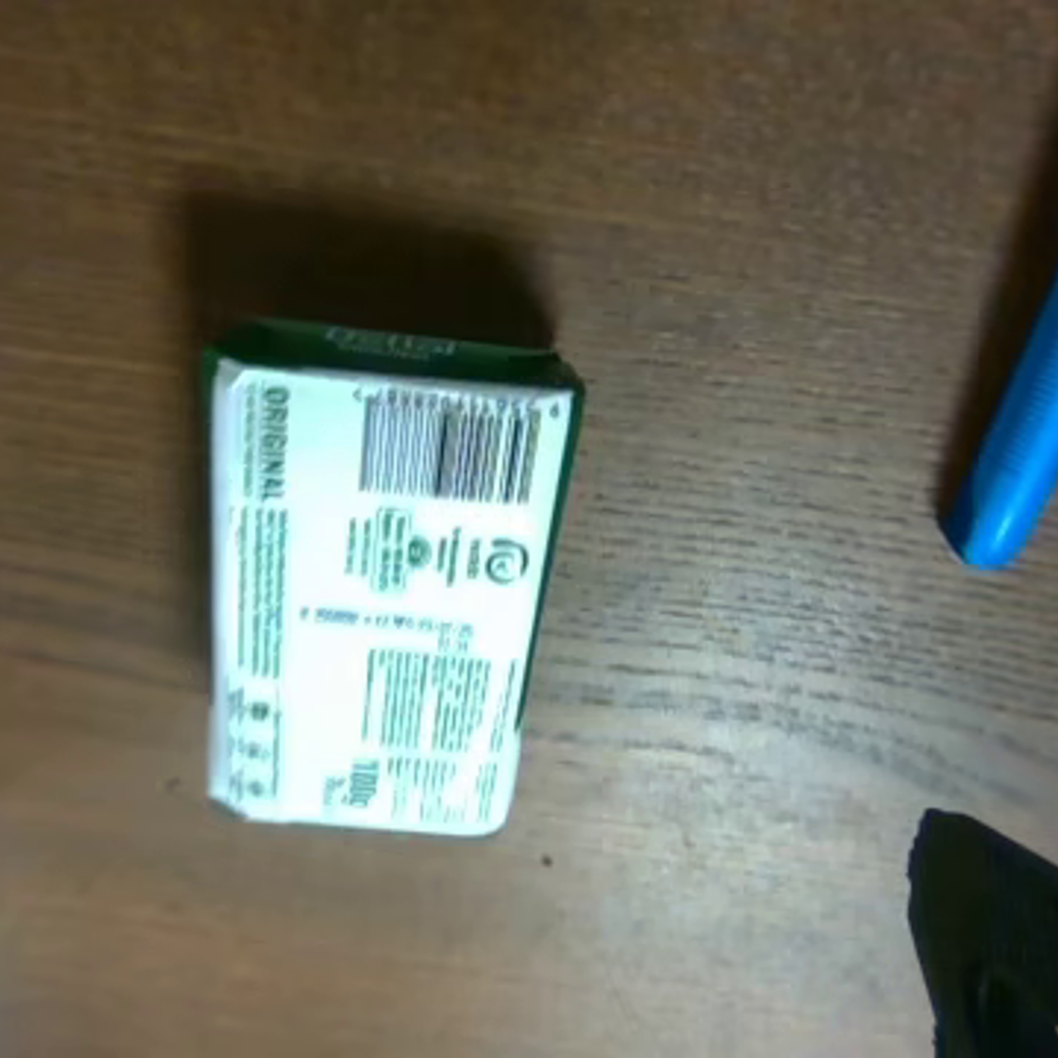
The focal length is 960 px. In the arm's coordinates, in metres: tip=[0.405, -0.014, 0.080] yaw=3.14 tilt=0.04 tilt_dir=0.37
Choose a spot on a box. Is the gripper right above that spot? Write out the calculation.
Box: pixel (392, 436)
Where the gripper would land: (422, 584)
Error right in the image ≈ -0.005 m
Error up in the image ≈ 0.025 m
Image right, in the arm's axes = (cos(yaw), sin(yaw)) = (cos(3.14), sin(3.14)) = (-1.000, 0.002)
Image up, in the arm's axes = (-sin(yaw), cos(yaw)) = (-0.002, -1.000)
Move = error right × image right + error up × image up = -0.005 × (-1.000, 0.002) + 0.025 × (-0.002, -1.000) = (0.005, -0.025) m
Goal = tip + move = (0.405, -0.014) + (0.005, -0.025) = (0.410, -0.039) m
Length of the move = √(0.005² + (-0.025)²) = 0.025 m
Lined up (within 0.02 m)? 0.025 ≥ 0.02, so no
